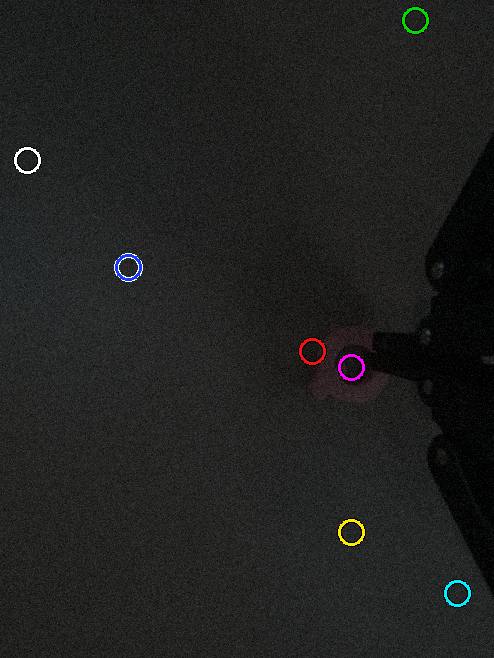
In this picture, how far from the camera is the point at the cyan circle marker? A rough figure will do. Approximately 18 cm.
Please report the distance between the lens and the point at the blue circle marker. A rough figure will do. Depth: 16 cm.
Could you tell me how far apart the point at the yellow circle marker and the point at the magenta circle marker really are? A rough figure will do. Around 7 cm, point to point.
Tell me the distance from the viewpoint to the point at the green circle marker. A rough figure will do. The camera is 18 cm from the point at the green circle marker.
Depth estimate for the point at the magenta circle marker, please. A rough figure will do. 18 cm from the camera.
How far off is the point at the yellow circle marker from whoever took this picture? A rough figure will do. The camera is 17 cm from the point at the yellow circle marker.
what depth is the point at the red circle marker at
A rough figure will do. Somewhere near 17 cm.
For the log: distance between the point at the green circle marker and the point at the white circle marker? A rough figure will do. 18 cm or so.
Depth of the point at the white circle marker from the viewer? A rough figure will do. The point at the white circle marker sits about 16 cm away.
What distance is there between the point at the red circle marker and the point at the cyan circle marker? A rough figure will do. Looks like 13 cm.
